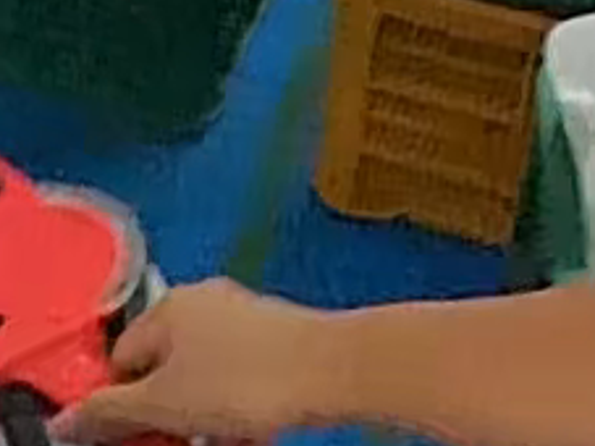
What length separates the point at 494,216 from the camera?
58.07 inches

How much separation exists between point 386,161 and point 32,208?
799mm

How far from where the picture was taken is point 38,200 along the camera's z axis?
0.669 metres

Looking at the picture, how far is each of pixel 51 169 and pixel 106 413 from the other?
1167mm

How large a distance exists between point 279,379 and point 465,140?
0.900m

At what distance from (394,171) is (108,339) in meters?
0.842

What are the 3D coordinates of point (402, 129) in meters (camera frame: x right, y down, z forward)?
(0.100, -0.089, 1.407)

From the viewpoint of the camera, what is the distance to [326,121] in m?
1.398

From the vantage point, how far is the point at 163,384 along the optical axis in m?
0.575

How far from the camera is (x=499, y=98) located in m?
1.377

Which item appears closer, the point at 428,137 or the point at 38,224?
the point at 38,224

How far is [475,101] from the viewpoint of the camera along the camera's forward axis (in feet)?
4.531

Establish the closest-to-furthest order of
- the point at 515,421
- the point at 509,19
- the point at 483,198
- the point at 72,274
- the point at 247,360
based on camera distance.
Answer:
the point at 515,421 → the point at 247,360 → the point at 72,274 → the point at 509,19 → the point at 483,198

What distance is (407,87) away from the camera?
4.534 feet

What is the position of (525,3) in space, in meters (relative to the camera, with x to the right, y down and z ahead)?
(0.203, -0.196, 1.315)

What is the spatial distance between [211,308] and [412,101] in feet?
2.720

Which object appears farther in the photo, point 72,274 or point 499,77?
point 499,77

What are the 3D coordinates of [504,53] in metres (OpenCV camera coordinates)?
(0.188, -0.154, 1.343)

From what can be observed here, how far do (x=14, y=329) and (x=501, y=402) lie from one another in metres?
0.224

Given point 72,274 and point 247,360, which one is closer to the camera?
point 247,360

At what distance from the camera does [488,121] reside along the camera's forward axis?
139.7cm

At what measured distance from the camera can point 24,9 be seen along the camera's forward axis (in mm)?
1659

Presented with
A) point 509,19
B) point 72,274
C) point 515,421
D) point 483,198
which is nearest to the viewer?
point 515,421
